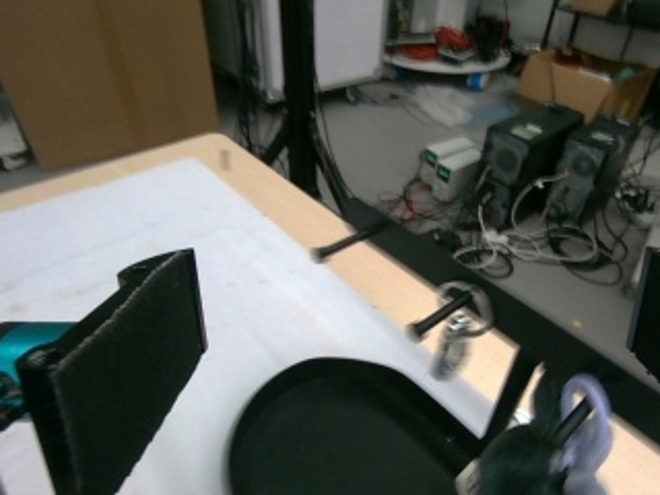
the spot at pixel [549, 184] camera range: 1.54 m.
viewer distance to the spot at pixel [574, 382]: 0.17 m.
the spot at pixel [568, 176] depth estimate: 1.50 m.
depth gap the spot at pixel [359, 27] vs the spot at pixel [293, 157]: 0.79 m.
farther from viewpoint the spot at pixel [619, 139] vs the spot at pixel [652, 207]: The spot at pixel [652, 207].
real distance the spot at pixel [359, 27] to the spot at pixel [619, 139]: 1.49 m.
